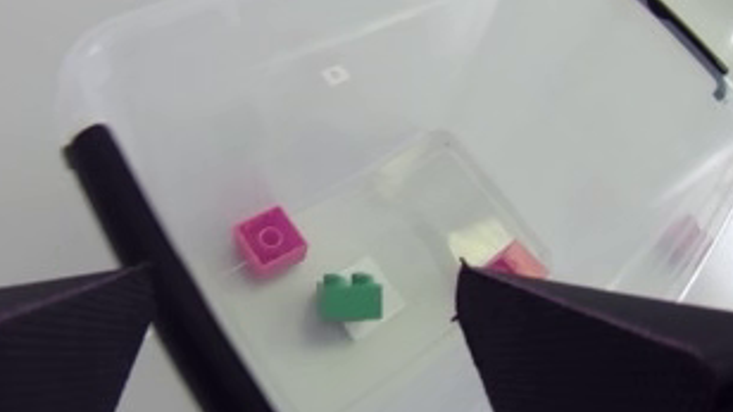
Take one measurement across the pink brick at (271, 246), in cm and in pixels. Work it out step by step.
Real span ≈ 3.7 cm
Opposite edges: (255, 214), (284, 272)
Apparent span = sqrt((284 - 255)^2 + (272 - 214)^2) = 65 px
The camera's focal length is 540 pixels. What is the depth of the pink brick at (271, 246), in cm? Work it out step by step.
Distance from the camera = focal length * real span / apparent span = 540 * 3.7 / 65 = 30.7 cm
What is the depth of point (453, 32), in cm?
29.9
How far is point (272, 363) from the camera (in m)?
0.283
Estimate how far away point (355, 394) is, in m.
0.279
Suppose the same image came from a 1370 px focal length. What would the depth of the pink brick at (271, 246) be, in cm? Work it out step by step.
Distance from the camera = focal length * real span / apparent span = 1370 * 3.7 / 65 = 78.0 cm
